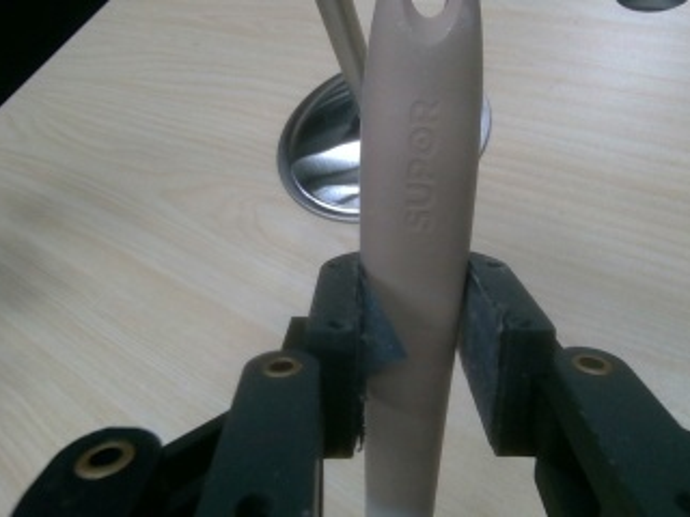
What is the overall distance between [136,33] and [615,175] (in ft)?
1.524

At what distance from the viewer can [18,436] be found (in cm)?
29.7

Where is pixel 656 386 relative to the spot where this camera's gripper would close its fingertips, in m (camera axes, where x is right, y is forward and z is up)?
(0.124, 0.089, -0.051)

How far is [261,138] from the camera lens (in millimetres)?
353

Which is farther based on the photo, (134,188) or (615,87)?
(134,188)

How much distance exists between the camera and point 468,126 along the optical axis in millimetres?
78

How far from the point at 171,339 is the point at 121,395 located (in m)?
0.042

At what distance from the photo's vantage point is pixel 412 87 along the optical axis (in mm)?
76

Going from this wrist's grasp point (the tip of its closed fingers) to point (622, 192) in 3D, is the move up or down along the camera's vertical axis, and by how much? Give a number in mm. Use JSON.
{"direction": "up", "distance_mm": 42}

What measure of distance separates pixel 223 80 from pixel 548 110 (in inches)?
10.38

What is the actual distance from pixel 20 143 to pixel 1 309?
7.16 inches

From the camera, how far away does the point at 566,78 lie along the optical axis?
0.960 feet

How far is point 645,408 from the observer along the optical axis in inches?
2.30

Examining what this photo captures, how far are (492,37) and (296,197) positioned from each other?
0.181 m

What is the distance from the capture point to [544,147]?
0.275m

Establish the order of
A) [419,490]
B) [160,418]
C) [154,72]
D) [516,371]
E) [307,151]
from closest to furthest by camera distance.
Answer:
1. [516,371]
2. [419,490]
3. [160,418]
4. [307,151]
5. [154,72]

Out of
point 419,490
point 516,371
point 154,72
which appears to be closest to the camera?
point 516,371

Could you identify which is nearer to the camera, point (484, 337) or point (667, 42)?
point (484, 337)

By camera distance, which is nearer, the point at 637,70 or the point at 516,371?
the point at 516,371

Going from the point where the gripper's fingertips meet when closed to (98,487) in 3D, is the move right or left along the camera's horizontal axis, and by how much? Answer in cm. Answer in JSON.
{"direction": "left", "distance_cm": 4.2}

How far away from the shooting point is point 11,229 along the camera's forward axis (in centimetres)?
39.4

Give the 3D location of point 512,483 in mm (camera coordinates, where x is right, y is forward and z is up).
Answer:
(74, 202, -99)

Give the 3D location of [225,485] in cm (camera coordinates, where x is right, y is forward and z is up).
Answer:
(-1.2, 5.0, -2.4)

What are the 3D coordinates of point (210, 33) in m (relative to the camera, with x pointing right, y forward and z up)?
(-0.125, 0.440, 0.210)

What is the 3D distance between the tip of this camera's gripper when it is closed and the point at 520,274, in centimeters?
15.4

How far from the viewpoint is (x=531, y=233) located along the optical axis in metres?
0.252

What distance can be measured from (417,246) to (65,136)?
0.451 metres
